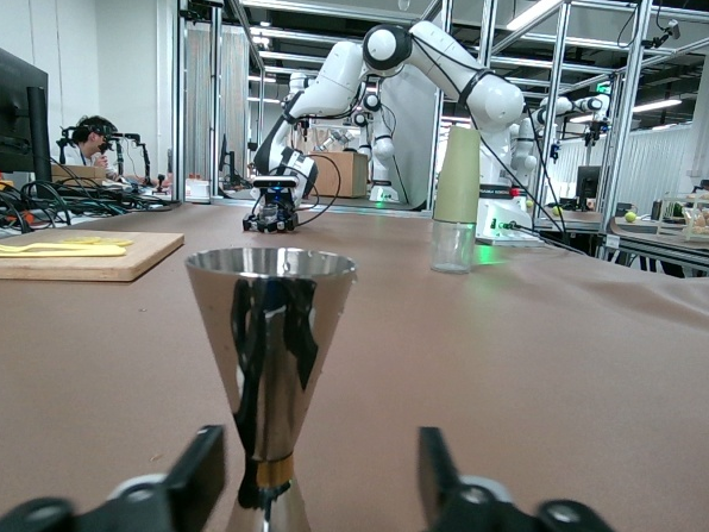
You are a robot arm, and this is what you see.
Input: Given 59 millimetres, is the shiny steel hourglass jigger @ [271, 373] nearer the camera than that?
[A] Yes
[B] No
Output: B
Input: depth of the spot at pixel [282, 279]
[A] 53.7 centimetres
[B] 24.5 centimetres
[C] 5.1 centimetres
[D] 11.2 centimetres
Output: D
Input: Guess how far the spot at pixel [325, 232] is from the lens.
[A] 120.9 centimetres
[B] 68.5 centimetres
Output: A
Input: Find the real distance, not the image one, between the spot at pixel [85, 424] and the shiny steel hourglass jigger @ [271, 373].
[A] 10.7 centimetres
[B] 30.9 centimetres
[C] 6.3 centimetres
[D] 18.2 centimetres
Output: D
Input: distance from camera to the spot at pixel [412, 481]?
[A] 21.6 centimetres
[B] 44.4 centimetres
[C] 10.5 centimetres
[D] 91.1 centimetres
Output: A
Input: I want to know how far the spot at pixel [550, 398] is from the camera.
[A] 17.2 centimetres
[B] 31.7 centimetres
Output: B
